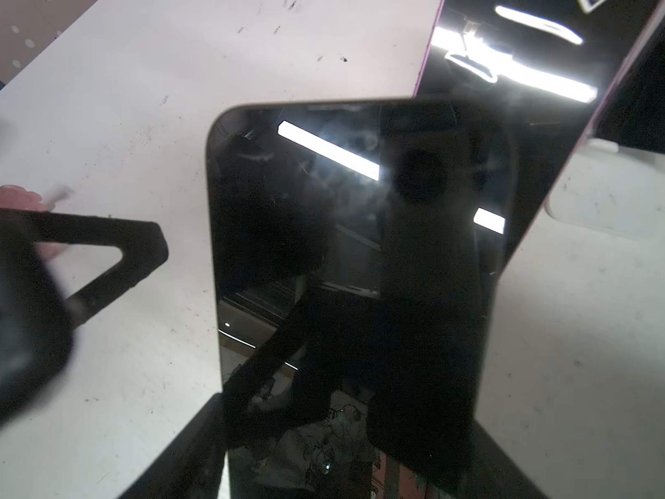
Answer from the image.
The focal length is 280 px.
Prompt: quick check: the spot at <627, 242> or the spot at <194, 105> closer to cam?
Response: the spot at <627, 242>

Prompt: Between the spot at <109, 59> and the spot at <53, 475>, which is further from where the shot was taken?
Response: the spot at <109, 59>

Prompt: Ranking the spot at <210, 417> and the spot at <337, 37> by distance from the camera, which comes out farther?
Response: the spot at <337, 37>

